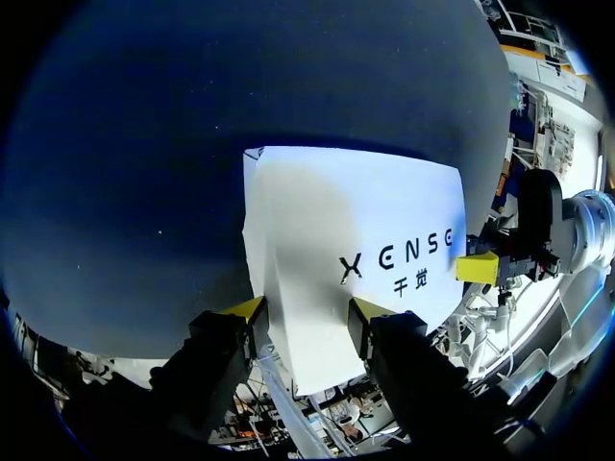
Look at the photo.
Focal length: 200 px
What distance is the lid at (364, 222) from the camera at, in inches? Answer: 5in
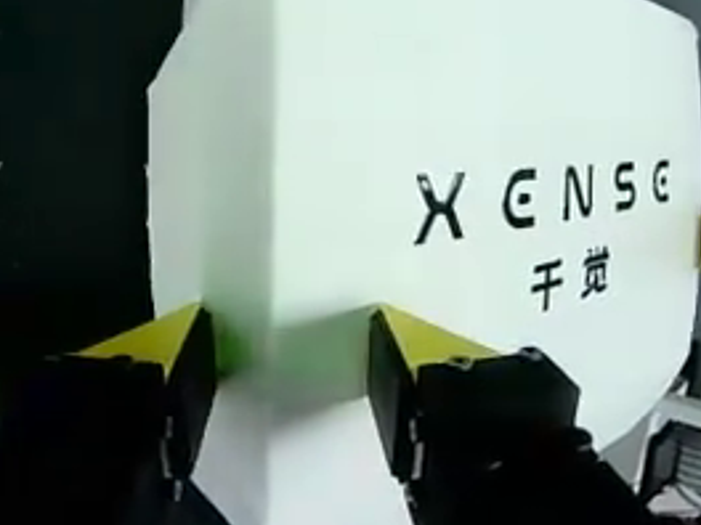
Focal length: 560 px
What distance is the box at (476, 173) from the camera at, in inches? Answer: 5in
